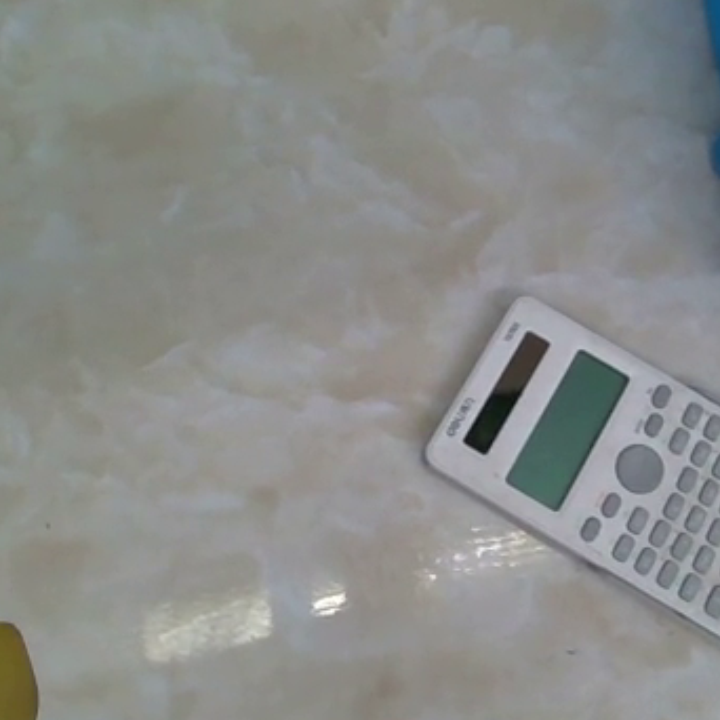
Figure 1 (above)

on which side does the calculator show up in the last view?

Right

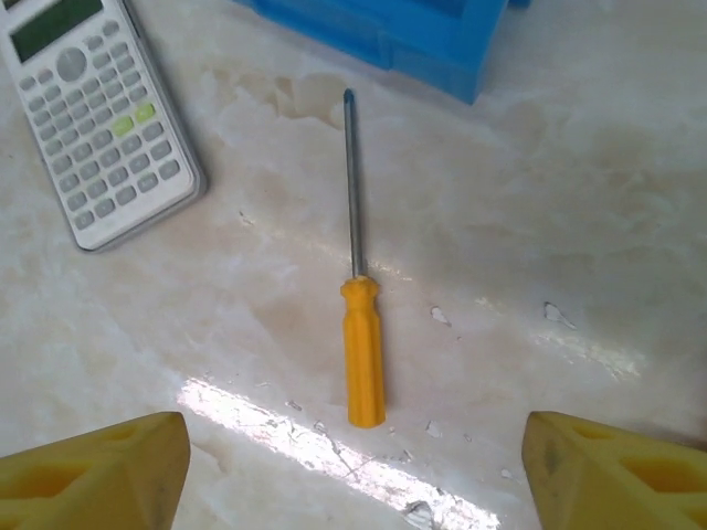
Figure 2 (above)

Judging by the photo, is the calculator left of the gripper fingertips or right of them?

Left

